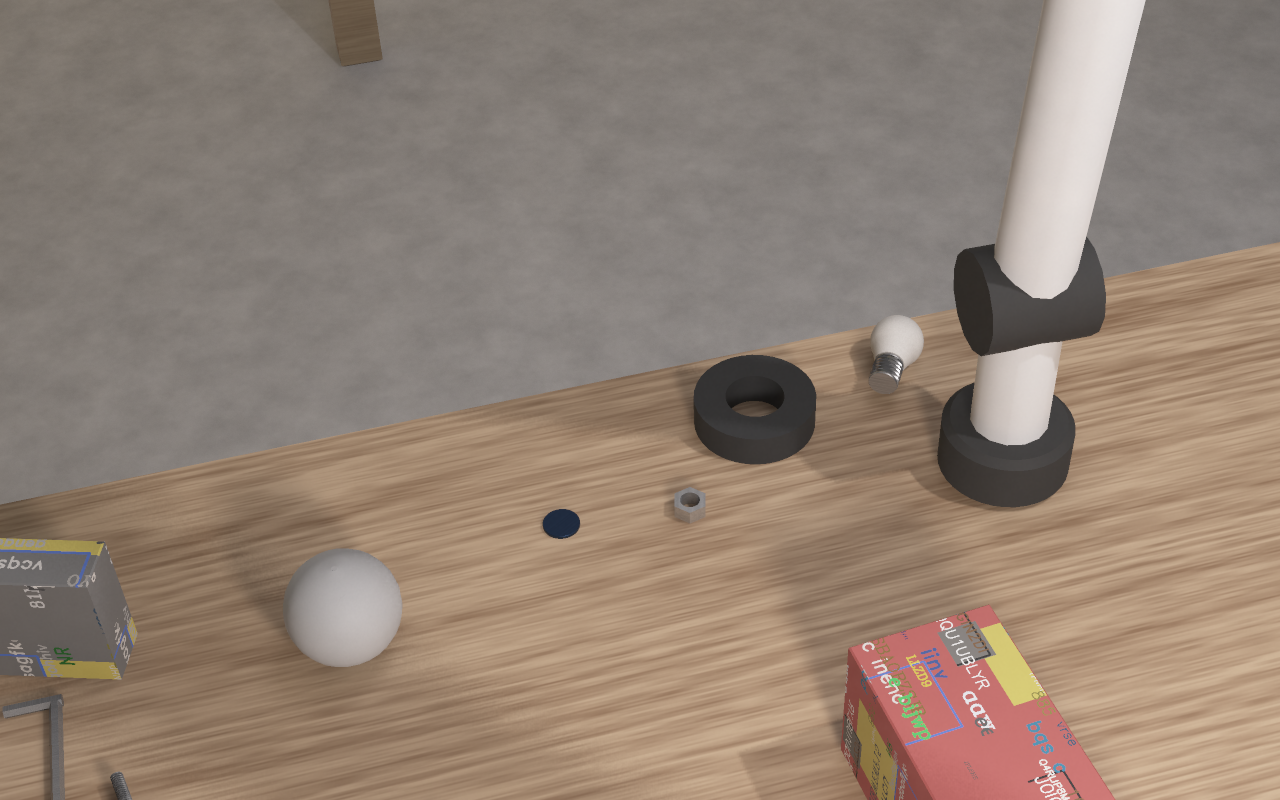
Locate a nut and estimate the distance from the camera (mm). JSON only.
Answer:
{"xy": [689, 498], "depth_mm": 943}

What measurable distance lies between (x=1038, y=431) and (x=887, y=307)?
1105mm

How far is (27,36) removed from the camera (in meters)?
2.483

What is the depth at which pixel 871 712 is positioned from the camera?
771 mm

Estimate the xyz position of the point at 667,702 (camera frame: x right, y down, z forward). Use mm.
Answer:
(13, 143, 854)

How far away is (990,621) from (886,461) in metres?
0.190

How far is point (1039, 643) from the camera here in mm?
872

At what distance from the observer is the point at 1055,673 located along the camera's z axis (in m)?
0.859

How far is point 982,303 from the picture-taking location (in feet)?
2.816

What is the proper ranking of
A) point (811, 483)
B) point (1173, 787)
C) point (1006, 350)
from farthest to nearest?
point (811, 483)
point (1006, 350)
point (1173, 787)

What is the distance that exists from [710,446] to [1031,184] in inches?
9.80

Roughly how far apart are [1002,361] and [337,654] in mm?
351

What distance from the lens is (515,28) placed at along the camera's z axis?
8.060 feet

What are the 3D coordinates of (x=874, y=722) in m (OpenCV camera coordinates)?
(0.100, 0.138, 0.770)

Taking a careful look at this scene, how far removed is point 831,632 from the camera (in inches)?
34.68

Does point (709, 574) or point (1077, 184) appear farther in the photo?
point (709, 574)

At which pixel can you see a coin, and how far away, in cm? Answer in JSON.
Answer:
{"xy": [561, 523], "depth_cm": 93.6}

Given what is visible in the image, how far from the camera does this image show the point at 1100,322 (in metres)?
0.864

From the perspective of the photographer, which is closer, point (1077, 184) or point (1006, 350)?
point (1077, 184)
